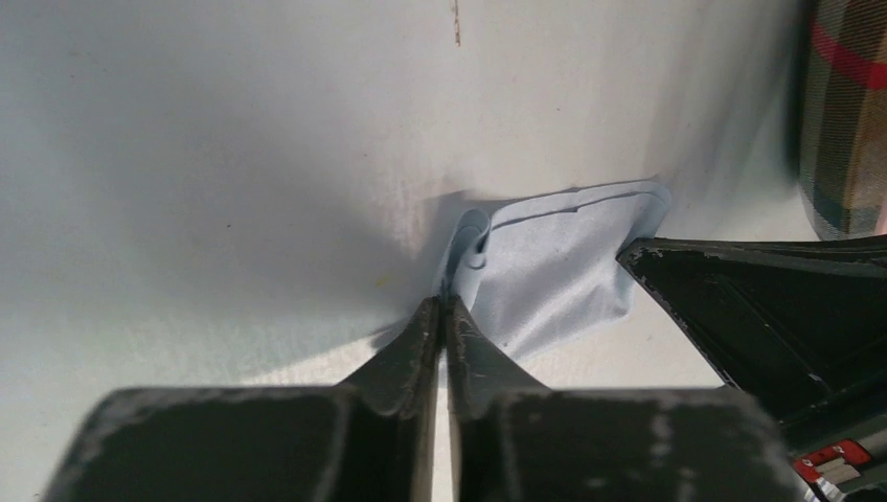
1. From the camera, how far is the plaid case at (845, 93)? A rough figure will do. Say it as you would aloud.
Seven inches
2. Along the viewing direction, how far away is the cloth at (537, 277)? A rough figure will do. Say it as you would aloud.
Seven inches
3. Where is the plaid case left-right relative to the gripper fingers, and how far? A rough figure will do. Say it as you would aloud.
Six inches to the right
